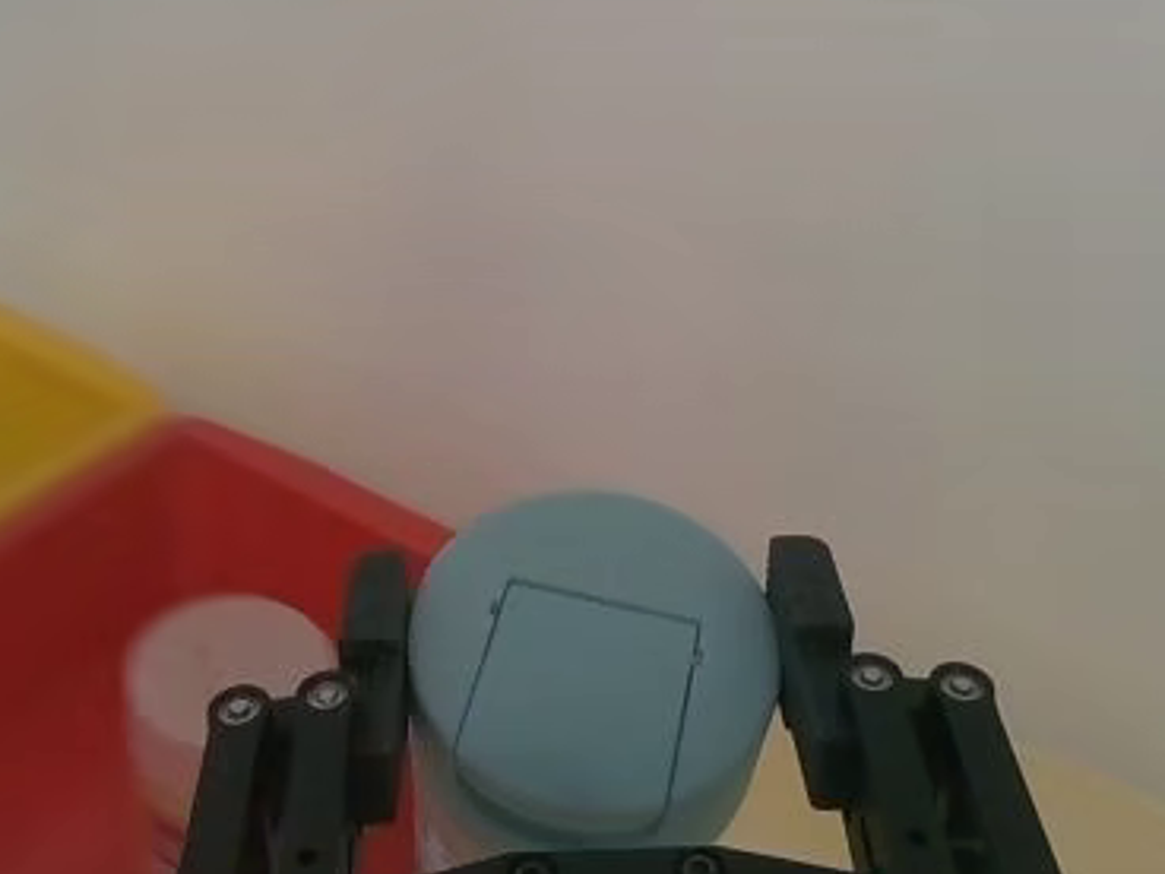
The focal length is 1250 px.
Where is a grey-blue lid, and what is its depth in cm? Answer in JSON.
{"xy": [590, 634], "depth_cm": 15.2}
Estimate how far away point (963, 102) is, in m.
0.29
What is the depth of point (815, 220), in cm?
32.2
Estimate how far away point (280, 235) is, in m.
0.42
